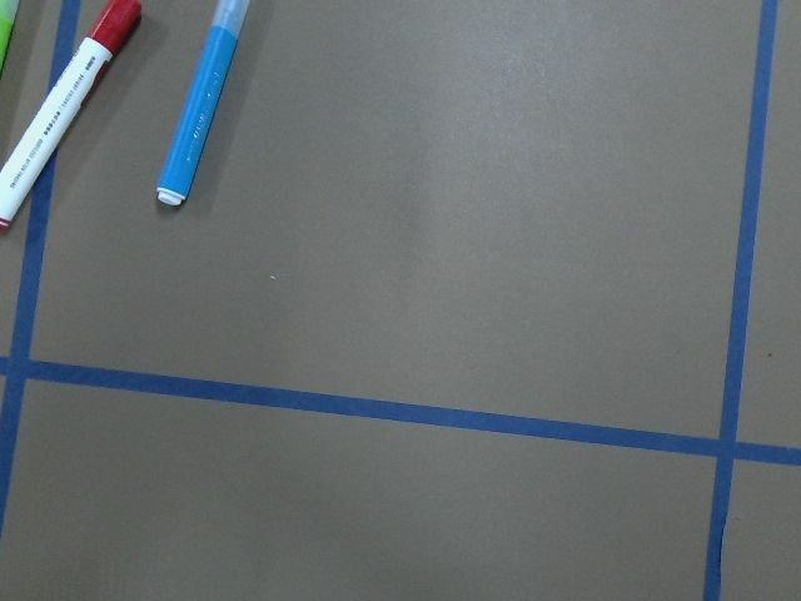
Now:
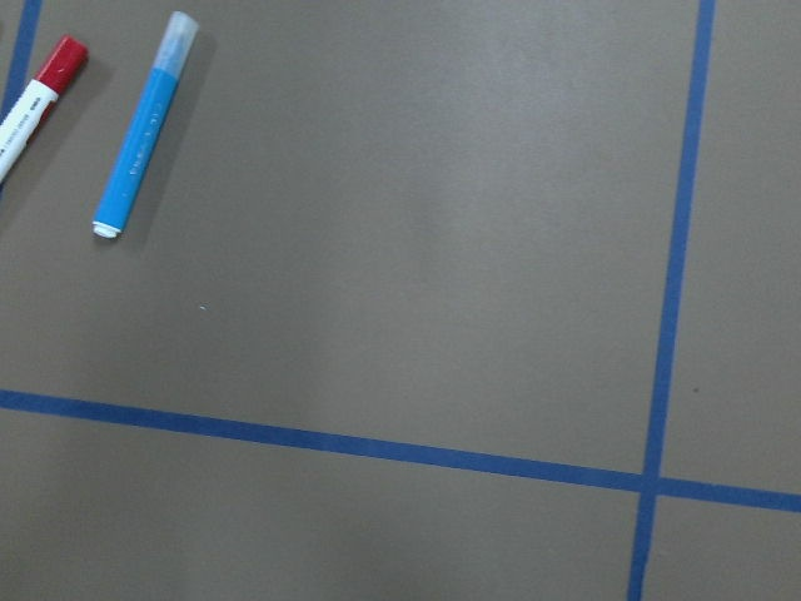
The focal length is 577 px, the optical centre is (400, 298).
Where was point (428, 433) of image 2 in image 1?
[599, 415]
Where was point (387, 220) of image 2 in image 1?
[545, 195]
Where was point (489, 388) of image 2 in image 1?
[658, 366]
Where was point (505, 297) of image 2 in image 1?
[669, 271]
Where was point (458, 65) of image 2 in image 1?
[609, 28]
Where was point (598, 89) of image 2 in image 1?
[751, 52]
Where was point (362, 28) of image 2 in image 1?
out of view
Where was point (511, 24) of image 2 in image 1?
out of view
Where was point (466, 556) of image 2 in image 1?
[643, 537]
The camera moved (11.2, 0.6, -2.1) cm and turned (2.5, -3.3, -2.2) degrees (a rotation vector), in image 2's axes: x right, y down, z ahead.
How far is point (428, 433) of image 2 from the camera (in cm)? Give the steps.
In image 1: (599, 415)
Lens distortion: small
Corrected for the turn = (599, 415) rotated by (-2.5, 3.3, 2.2) degrees = (634, 453)
Parallax in x = 634 − 428 = 206 px
Pixels from centre = 634 − 400 = 234 px
Depth = (focal length × move right − pixels from centre × move ahead) ÷ parallax = (577 × 11.2 − 234 × (-2.1)) ÷ 206 = (6462.4 − (-491.4)) ÷ 206 = 6953.8 ÷ 206 = 33.8 cm
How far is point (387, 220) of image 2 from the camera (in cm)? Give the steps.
In image 1: (545, 195)
Lens distortion: small
Corrected for the turn = (545, 195) rotated by (-2.5, 3.3, 2.2) degrees = (583, 226)
Parallax in x = 583 − 387 = 196 px
Pixels from centre = 583 − 400 = 183 px
Depth = (focal length × move right − pixels from centre × move ahead) ÷ parallax = (577 × 11.2 − 183 × (-2.1)) ÷ 196 = (6462.4 − (-384.3)) ÷ 196 = 6846.7 ÷ 196 = 34.9 cm
